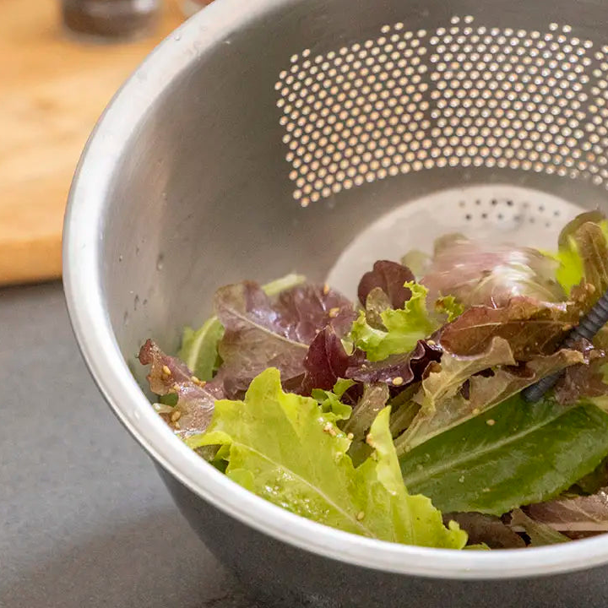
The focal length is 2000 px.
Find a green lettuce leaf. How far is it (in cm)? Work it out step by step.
Position in the image: (320, 468)
Edges: (214, 407), (464, 544)
Size in pixels = √((464 - 214)² + (544 - 407)²) = 285 px
Actual size ≈ 7.5 cm
Distance = focal length × actual size / size in pixels = 2000 × 7.5 / 285 = 52.6 cm
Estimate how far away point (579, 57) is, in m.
0.630
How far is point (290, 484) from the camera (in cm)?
52.6
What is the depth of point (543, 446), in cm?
54.5
